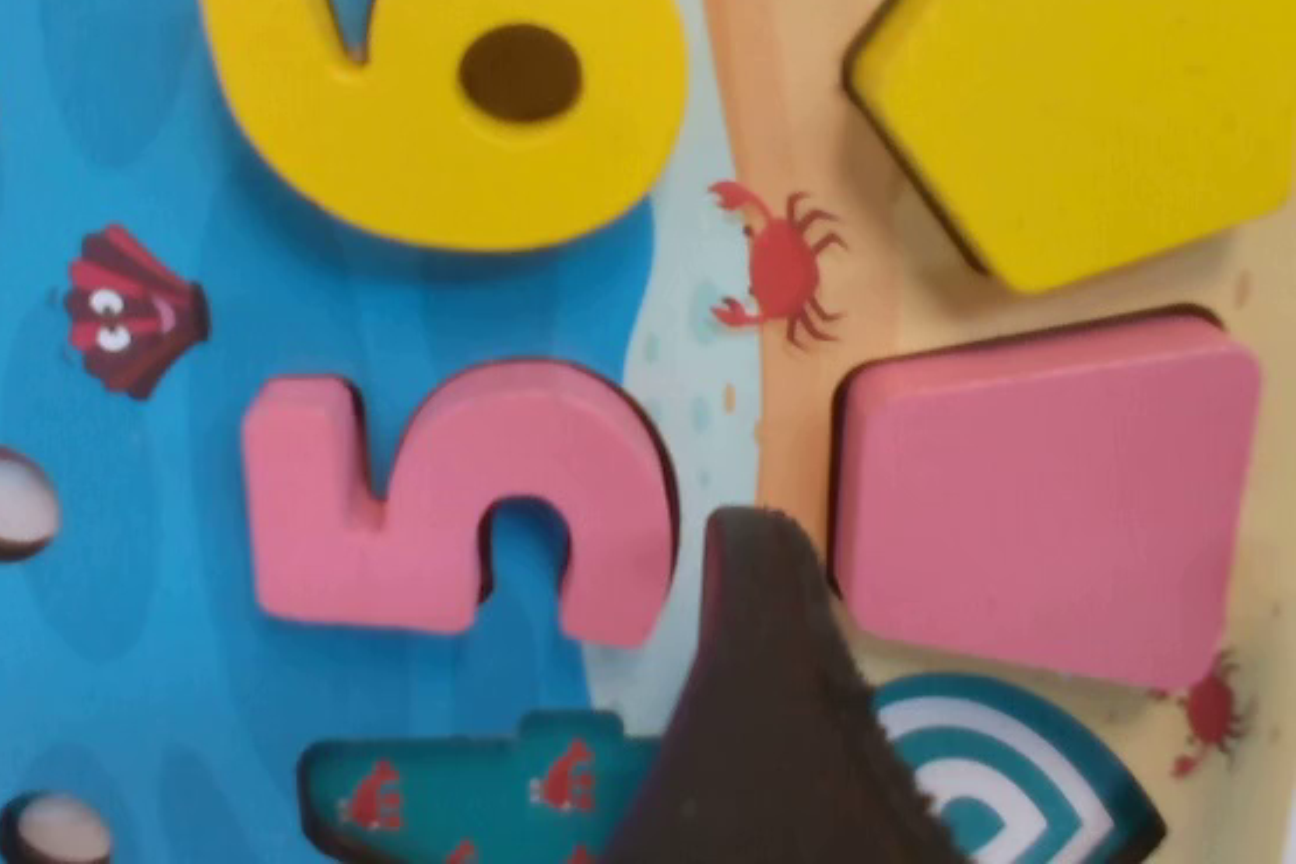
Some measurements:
In the real world, how wide is the trapezoid?
=> 3.5 cm
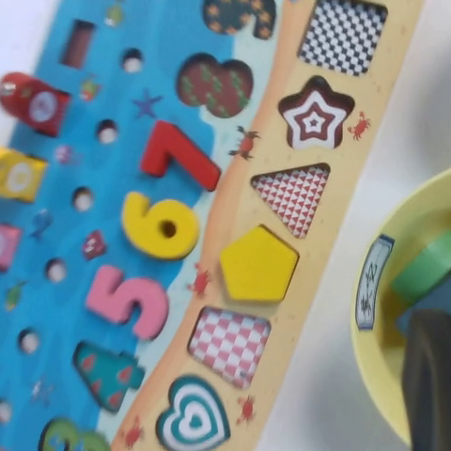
In the real world, how wide is the yellow pentagon?
=> 3.4 cm
